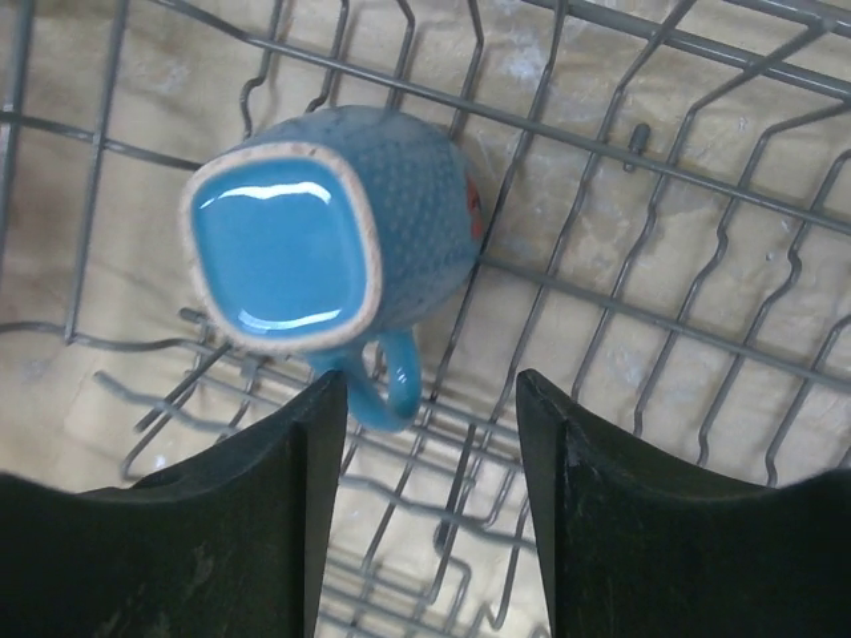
with the small blue handled mug as reference, is the blue handle up or down in the image
Options: up | down
down
Should the small blue handled mug go left or right, in this view, to end up in line with the gripper?
Options: right | left
right
which way from the blue handle are the jaws in the image, right or left?
Options: right | left
right
Moving the small blue handled mug so it sits at the blue handle: farther from the camera, or closer to the camera?
Options: farther | closer
farther
